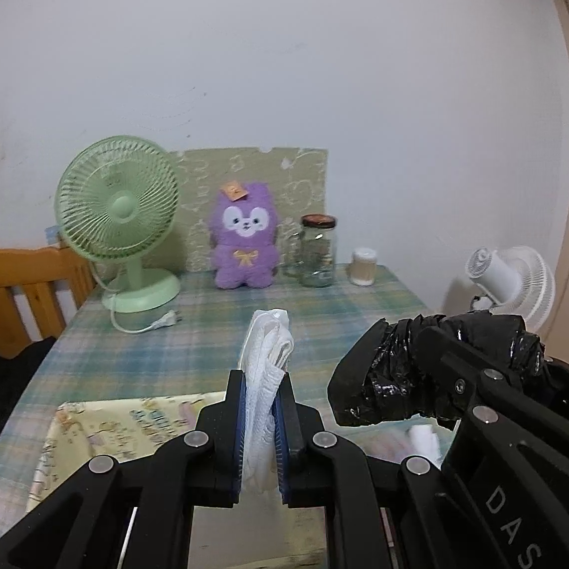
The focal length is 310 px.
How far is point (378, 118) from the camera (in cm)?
57.7
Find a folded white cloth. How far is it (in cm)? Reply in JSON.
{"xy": [265, 354], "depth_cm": 11.3}
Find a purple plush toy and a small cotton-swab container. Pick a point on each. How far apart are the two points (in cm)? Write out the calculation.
Purple plush toy: at (245, 240), depth ≈ 59.3 cm
Small cotton-swab container: at (363, 266), depth ≈ 61.9 cm
Difference in the image plane ≈ 25.2 cm
Depth difference = 61.9 − 59.3 = 2.6 cm
Total distance = √(difference in the image plane² + depth difference²) = √(25.2² + 2.6²) = 25.3 cm
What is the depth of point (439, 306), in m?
0.843
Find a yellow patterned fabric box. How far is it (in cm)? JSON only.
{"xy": [112, 430], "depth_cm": 23.8}
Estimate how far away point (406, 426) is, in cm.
31.1
